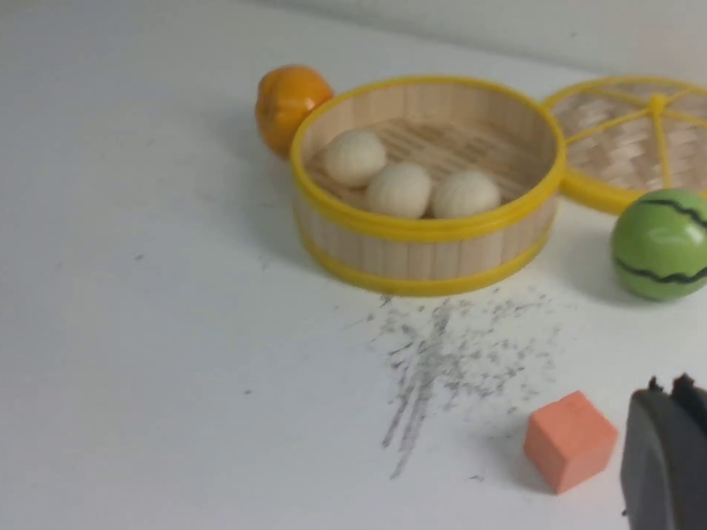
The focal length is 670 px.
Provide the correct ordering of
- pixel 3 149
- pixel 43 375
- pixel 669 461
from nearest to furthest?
pixel 669 461, pixel 43 375, pixel 3 149

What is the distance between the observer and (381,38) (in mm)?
884

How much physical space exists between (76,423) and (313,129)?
0.296 meters

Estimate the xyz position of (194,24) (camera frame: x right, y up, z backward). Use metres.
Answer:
(-0.225, 0.342, -0.982)

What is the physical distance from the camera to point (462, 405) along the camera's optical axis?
0.421 m

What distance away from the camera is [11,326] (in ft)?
1.719

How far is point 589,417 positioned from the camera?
363 mm

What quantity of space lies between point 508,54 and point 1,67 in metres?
0.659

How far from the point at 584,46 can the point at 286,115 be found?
36.3cm

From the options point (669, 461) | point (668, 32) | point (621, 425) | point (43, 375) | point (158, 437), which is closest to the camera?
point (669, 461)

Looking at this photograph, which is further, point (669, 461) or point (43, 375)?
point (43, 375)

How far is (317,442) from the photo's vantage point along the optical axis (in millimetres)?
411

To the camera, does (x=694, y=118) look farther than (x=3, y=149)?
No

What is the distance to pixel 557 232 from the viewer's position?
54.8 cm

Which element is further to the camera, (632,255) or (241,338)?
(241,338)

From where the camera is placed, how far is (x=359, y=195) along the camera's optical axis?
55.1 cm

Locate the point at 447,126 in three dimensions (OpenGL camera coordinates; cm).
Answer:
(8.9, 13.2, -63.2)

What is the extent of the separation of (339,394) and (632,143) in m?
0.347

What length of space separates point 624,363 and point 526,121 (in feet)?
0.800

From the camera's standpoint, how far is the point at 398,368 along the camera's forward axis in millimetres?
451

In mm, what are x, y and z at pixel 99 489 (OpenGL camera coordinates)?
(-148, -131, -402)

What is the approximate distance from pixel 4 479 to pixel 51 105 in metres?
0.531

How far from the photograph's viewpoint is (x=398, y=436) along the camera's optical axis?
0.408m
